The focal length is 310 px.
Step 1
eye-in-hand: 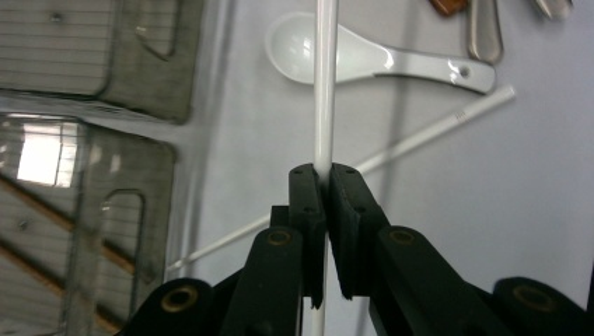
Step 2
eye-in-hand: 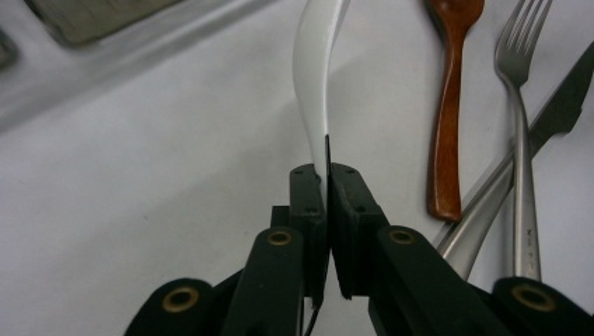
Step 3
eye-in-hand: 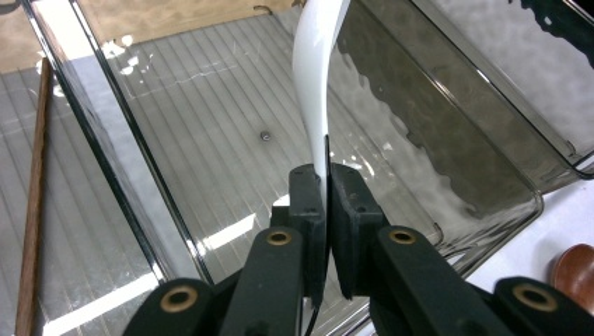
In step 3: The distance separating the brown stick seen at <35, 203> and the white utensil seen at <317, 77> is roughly 0.18m.
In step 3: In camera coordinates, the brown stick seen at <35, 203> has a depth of 0.17m.
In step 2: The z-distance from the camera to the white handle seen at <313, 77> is 0.10m.
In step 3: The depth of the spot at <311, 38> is 0.09m.
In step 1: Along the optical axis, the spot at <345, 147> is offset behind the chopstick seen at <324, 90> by 0.10m.
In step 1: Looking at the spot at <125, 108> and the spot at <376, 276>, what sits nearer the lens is the spot at <376, 276>.
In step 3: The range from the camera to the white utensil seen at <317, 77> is 0.10m.
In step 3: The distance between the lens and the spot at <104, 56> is 0.23m.
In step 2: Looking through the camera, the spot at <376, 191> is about 0.15m away.
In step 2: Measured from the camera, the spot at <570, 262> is 0.16m away.
